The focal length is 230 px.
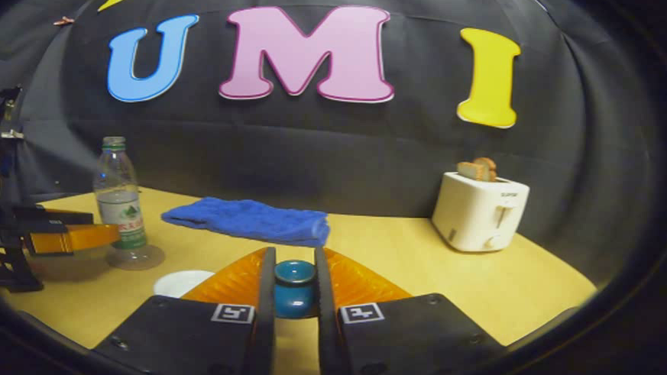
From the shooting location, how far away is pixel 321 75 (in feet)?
1.38

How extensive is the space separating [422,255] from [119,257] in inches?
19.53

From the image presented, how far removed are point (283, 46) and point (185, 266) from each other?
19.73 inches

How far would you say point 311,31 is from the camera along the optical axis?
1.244 ft

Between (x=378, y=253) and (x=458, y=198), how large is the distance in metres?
0.19

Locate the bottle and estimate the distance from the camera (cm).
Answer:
(119, 203), 18.1 cm

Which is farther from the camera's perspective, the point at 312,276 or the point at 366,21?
the point at 366,21

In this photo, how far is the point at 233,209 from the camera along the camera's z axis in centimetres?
47.1

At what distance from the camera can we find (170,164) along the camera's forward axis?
498 millimetres

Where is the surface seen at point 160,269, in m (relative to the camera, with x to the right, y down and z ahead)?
(-0.230, 0.136, 0.229)

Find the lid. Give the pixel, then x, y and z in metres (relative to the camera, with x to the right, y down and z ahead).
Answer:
[293,285], at (-0.019, 0.060, 0.112)

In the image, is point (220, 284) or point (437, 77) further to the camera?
point (437, 77)

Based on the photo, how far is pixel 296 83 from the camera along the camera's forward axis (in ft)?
1.40

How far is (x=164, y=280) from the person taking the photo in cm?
17.9

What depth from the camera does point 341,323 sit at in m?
0.07

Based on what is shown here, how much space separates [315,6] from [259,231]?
1.856 ft

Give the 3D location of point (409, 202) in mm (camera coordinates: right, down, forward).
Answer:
(187, 41, 538)

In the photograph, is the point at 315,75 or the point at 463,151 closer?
the point at 315,75

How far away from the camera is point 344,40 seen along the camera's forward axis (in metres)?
0.39
